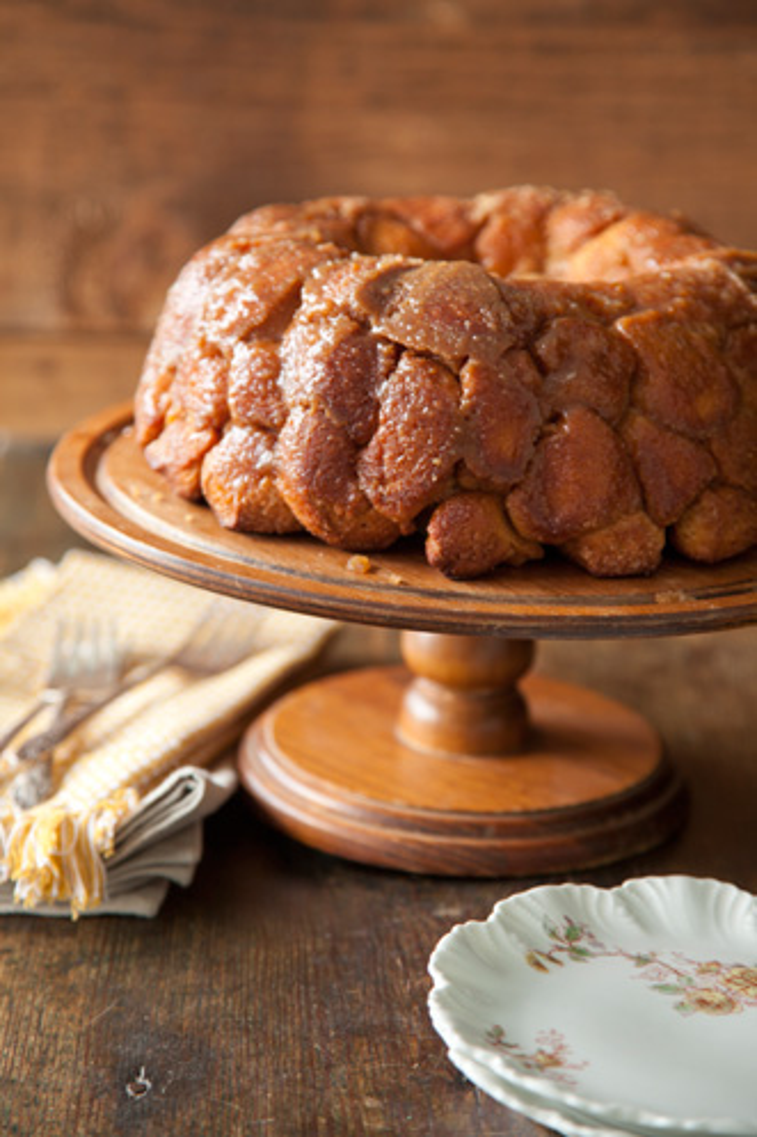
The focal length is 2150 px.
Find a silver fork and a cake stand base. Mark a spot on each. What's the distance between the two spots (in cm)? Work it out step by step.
Silver fork: at (188, 657), depth ≈ 88.1 cm
Cake stand base: at (460, 794), depth ≈ 76.7 cm
Gap in the image plane ≈ 11.6 cm
Depth gap = 88.1 - 76.7 = 11.4 cm
Total distance = sqrt(gap in the image plane^2 + depth gap^2) = sqrt(11.6^2 + 11.4^2) = 16.3 cm
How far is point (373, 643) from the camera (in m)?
0.973
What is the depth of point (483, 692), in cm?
79.5
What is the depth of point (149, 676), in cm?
86.1
